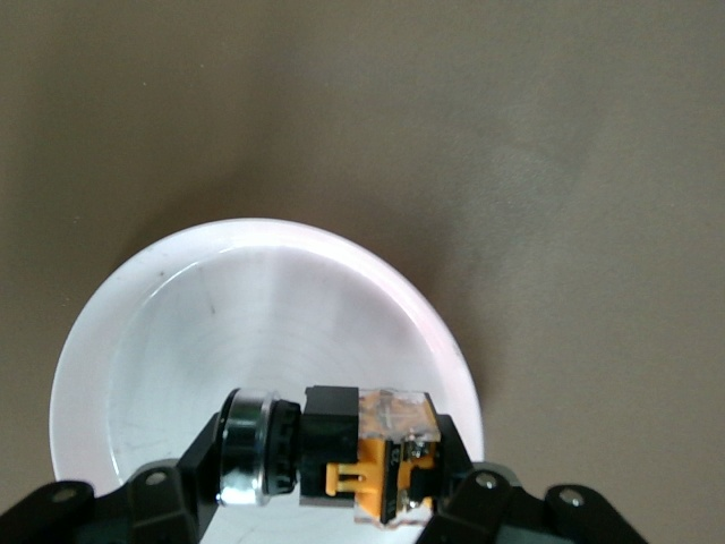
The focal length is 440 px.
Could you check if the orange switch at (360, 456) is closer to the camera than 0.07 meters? No
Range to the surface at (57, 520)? 0.096 meters
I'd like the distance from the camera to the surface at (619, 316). 0.179 meters
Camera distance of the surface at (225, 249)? 0.191 meters
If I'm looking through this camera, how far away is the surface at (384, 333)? 0.188 meters
